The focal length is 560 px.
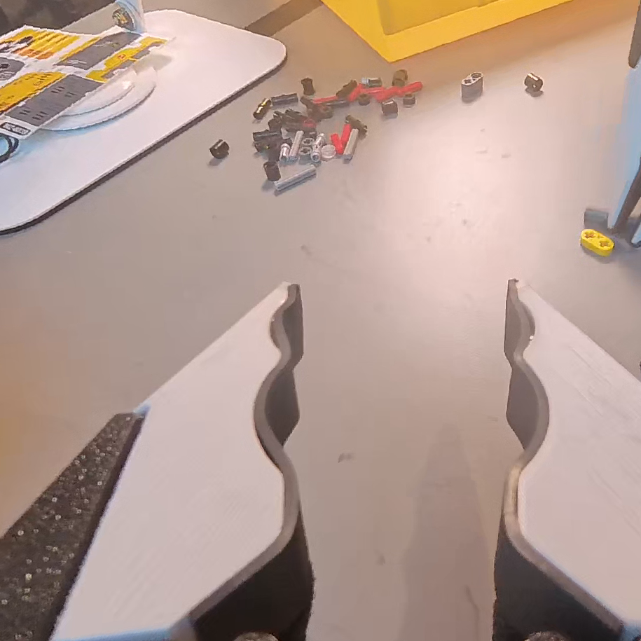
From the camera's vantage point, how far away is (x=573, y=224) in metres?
0.244

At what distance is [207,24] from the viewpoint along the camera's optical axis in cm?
45.4

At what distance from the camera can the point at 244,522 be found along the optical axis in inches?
2.97

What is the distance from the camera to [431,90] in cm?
34.2

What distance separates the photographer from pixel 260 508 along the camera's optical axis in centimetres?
7.7

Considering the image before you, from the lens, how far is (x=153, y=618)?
6.5 cm

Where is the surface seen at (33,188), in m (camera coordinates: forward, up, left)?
(0.350, 0.072, 0.152)

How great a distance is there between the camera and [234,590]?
0.067 meters

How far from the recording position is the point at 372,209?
0.282 m

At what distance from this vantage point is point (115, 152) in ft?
1.176
